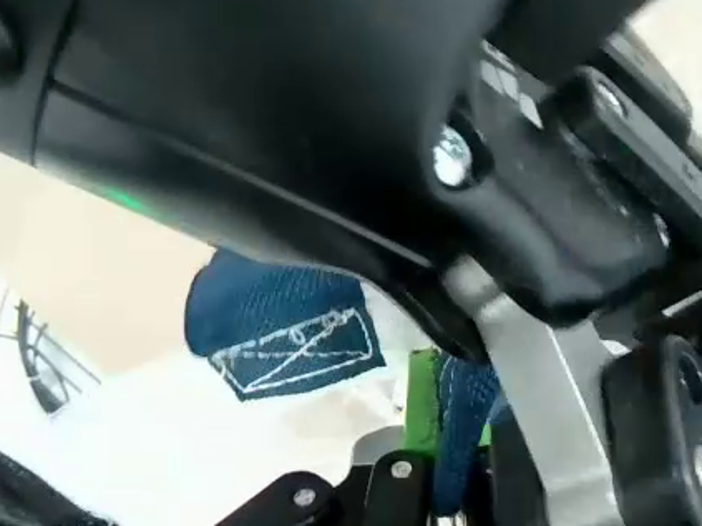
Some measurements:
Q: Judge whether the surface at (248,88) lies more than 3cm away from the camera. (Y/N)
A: Y
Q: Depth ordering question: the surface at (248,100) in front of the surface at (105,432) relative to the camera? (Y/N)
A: Y
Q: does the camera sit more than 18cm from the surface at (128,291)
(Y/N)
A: Y
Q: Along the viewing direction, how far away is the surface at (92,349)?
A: 41.6cm
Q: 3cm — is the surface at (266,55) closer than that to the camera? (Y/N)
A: N
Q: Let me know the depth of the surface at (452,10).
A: 5.7cm
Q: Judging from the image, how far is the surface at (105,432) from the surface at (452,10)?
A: 43.8cm
